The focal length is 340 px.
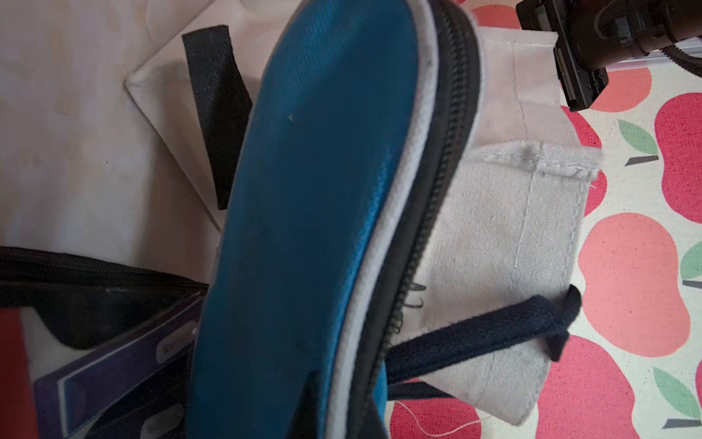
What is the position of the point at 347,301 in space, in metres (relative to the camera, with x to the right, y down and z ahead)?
(-0.001, 0.016, 0.073)

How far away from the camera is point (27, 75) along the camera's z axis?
0.462 ft

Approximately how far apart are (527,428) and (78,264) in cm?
59.9

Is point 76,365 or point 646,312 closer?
point 76,365

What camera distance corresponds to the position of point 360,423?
0.240 ft

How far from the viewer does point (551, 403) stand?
534 mm

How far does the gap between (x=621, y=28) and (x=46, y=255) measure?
14.66 inches

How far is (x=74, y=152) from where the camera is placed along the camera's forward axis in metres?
0.165

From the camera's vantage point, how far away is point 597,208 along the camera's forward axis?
0.562 metres

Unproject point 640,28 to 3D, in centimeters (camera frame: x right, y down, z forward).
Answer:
(19.4, -12.0, 23.5)

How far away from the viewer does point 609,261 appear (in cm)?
54.8

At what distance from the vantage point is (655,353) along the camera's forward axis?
524mm

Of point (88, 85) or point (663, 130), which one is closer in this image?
point (88, 85)

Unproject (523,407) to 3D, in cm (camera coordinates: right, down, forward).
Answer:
(7.1, 7.2, 15.2)

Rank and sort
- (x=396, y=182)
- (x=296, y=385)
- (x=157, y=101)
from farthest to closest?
1. (x=157, y=101)
2. (x=296, y=385)
3. (x=396, y=182)

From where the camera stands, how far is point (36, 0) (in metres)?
0.143

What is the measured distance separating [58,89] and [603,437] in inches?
27.63

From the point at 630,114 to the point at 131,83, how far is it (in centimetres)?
70.1

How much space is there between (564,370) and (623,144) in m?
0.342

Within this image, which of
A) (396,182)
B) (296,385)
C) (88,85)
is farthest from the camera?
(88,85)

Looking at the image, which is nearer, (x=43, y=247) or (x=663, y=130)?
(x=43, y=247)

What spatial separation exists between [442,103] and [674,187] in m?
0.676

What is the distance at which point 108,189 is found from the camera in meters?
0.185
